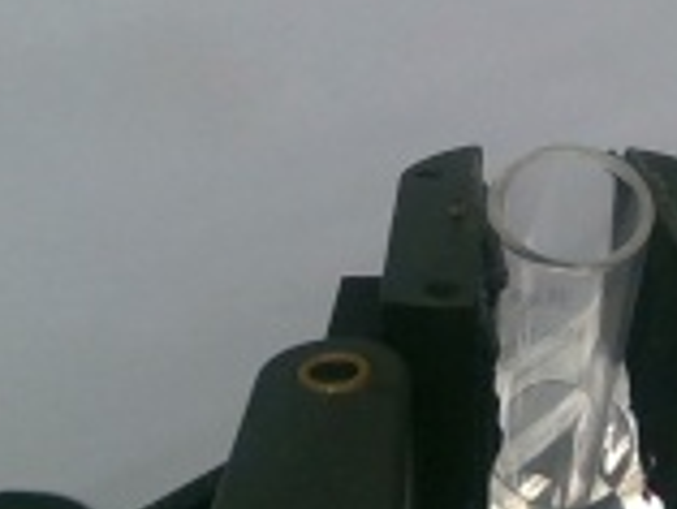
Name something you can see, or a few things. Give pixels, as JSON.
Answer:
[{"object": "glass tube", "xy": [567, 282]}]

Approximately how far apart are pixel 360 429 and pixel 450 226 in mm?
29

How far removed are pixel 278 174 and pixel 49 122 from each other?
0.063 m

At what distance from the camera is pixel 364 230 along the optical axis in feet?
0.747

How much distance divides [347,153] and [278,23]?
0.054 metres

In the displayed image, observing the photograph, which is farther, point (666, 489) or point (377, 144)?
point (377, 144)

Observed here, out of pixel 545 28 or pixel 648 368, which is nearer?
pixel 648 368

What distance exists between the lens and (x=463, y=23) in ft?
0.885

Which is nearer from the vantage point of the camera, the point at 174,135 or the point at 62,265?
the point at 62,265

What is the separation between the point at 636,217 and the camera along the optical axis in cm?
8.5

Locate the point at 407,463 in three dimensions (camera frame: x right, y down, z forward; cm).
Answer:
(0.5, 1.4, 6.5)

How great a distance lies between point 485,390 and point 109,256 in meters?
0.159

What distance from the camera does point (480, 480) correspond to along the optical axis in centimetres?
8.4

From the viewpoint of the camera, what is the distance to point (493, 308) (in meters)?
0.086

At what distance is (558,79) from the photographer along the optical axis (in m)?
0.255

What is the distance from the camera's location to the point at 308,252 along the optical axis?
22.5 cm

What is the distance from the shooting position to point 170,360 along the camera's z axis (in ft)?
0.691

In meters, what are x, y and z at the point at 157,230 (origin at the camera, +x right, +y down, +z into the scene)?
(-0.042, -0.006, 0.231)
